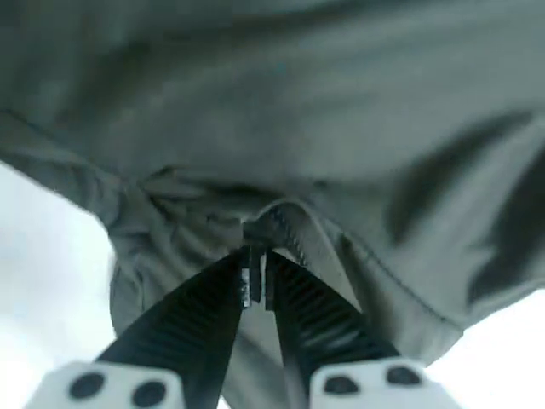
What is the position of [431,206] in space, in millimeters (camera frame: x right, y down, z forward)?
(50, 1, 127)

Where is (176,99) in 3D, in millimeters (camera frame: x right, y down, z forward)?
(-32, -33, 119)

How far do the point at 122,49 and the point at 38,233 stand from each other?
0.079m

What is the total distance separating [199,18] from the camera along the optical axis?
0.111m

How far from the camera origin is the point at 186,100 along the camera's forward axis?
0.119 metres

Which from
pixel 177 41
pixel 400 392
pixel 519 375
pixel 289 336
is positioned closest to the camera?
pixel 400 392

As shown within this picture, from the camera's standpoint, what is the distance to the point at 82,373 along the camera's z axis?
0.073m

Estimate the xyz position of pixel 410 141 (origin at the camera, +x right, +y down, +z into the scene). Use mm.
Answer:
(41, -20, 123)

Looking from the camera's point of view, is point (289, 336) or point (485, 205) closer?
point (289, 336)

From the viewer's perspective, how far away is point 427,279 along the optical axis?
0.448ft

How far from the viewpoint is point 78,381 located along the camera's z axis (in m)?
0.071

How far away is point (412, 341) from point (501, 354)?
1.81 inches

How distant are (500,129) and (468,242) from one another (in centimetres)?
3.9

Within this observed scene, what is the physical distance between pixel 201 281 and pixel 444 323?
0.312 ft

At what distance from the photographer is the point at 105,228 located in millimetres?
139

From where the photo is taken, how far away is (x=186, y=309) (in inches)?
3.89

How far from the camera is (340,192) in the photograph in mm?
129

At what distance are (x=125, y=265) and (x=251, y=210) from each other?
5.3cm

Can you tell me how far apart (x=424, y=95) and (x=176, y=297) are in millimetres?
94

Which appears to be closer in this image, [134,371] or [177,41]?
[134,371]

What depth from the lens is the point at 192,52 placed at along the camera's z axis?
0.114m

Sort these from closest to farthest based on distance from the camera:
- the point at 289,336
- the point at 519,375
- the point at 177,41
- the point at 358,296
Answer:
the point at 289,336 → the point at 177,41 → the point at 358,296 → the point at 519,375

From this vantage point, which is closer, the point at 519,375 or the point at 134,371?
the point at 134,371
